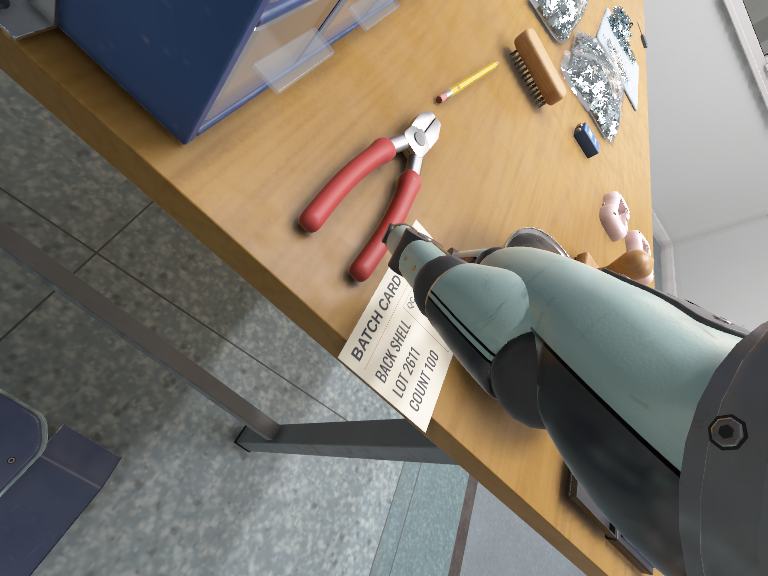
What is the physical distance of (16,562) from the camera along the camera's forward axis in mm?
532

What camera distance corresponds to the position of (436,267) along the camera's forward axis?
12.2cm

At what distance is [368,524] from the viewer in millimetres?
1030

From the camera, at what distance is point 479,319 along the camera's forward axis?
0.315ft

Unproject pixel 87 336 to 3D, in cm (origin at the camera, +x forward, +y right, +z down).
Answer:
(75.6, -56.7, 9.3)

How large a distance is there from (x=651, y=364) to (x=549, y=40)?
2.472 feet

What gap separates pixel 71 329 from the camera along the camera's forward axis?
744mm

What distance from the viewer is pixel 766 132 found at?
114.71 inches

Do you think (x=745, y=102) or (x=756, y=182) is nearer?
(x=745, y=102)

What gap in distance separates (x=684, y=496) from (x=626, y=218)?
64.1 cm

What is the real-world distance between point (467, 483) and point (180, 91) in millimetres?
1392

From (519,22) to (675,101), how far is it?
3.315 meters

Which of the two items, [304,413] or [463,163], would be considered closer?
[463,163]

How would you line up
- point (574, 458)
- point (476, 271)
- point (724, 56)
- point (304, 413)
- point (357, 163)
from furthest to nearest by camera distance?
point (724, 56), point (304, 413), point (357, 163), point (476, 271), point (574, 458)

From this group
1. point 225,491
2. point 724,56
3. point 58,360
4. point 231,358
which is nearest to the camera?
point 58,360

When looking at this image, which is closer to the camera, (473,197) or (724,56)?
(473,197)

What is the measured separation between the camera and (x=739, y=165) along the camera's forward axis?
122.97 inches

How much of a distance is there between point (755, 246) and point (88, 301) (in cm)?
428.3

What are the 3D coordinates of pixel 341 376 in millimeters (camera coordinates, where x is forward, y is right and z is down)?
(1099, -118, 246)

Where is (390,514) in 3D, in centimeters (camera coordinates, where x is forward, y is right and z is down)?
(108.0, 1.8, 61.8)

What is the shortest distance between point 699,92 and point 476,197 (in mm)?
3645

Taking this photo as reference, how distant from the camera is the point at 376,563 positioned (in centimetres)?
101.4

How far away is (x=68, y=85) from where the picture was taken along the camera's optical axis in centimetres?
16.7
